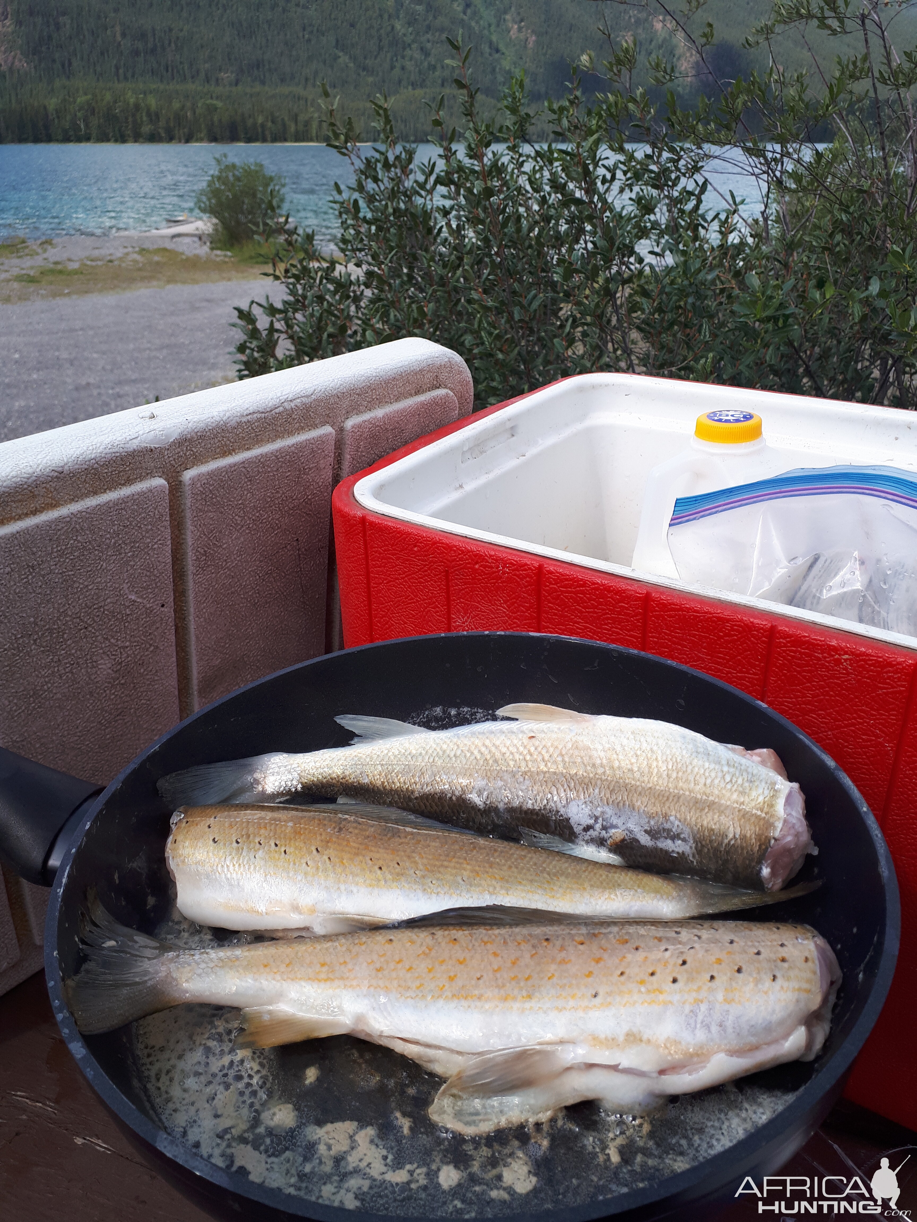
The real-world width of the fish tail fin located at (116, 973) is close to 1.3 inches.
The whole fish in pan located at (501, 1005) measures 2.6 inches across.
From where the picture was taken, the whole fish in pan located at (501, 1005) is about 13.9 inches away.
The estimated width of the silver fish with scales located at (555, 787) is 2.1 inches.
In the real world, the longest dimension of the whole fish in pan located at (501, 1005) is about 9.6 inches.
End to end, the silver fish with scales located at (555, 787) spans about 10.4 inches.
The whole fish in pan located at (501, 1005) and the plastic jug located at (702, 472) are 16.6 inches apart.
